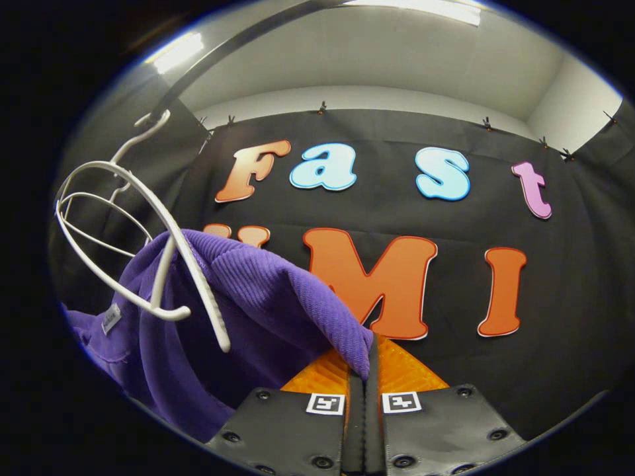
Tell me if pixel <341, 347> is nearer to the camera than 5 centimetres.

no

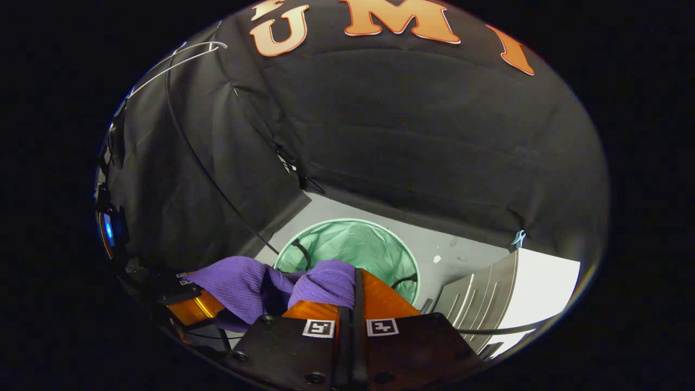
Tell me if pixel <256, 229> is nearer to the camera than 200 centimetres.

yes

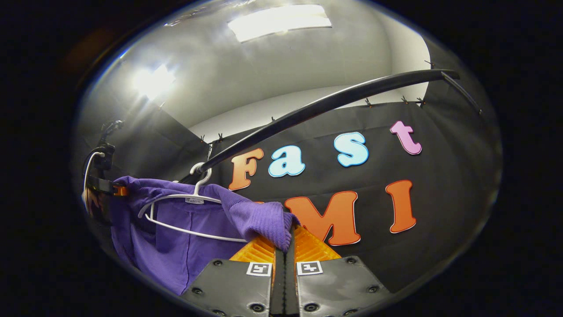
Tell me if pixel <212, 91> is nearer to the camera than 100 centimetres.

no

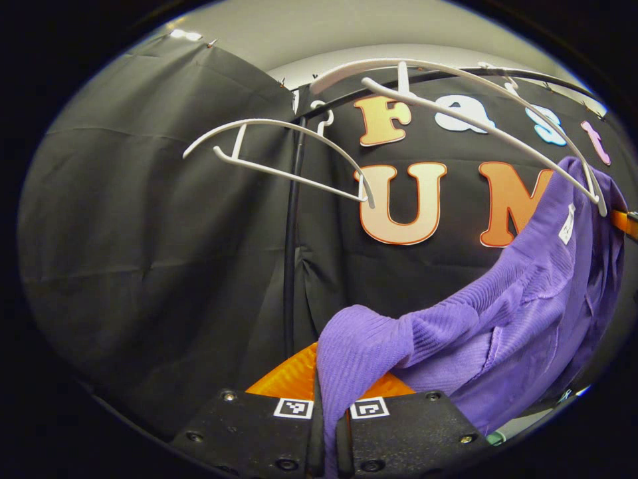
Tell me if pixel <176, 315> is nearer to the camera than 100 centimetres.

yes

